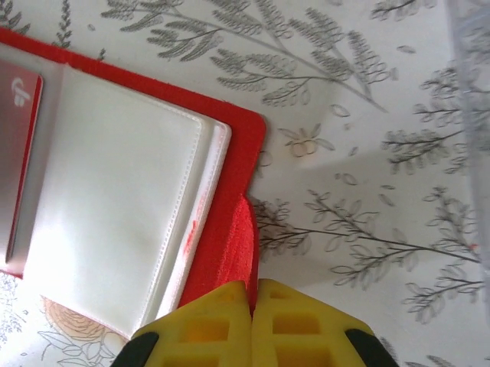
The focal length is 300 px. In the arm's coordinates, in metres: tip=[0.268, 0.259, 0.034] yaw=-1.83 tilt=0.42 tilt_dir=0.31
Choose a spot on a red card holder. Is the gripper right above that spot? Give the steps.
Red card holder: pixel (227, 252)
Going straight down, the gripper lands at: (263, 270)
Error right in the picture ≈ -0.013 m
Error up in the picture ≈ 0.007 m
Picture right, in the arm's axes = (cos(yaw), sin(yaw)) = (cos(-1.83), sin(-1.83)) = (-0.256, -0.967)
Picture up, in the arm's axes = (-sin(yaw), cos(yaw)) = (0.967, -0.256)
Move = error right · picture right + error up · picture up = -0.013 · (-0.256, -0.967) + 0.007 · (0.967, -0.256) = (0.010, 0.011) m
Goal = tip + move = (0.268, 0.259) + (0.010, 0.011) = (0.278, 0.270) m
Length of the move = √(0.010² + 0.011²) = 0.015 m
Lined up (within 0.02 m)? 0.015 < 0.02, so yes
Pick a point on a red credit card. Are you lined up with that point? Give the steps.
Red credit card: pixel (21, 84)
Going straight down, the gripper lands at: (263, 270)
Error right in the picture ≈ -0.097 m
Error up in the picture ≈ 0.075 m
Picture right, in the arm's axes = (cos(yaw), sin(yaw)) = (cos(-1.83), sin(-1.83)) = (-0.256, -0.967)
Picture up, in the arm's axes = (-sin(yaw), cos(yaw)) = (0.967, -0.256)
Move = error right · picture right + error up · picture up = -0.097 · (-0.256, -0.967) + 0.075 · (0.967, -0.256) = (0.097, 0.075) m
Goal = tip + move = (0.268, 0.259) + (0.097, 0.075) = (0.365, 0.334) m
Length of the move = √(0.097² + 0.075²) = 0.123 m
Lined up (within 0.02 m)? 0.123 ≥ 0.02, so no
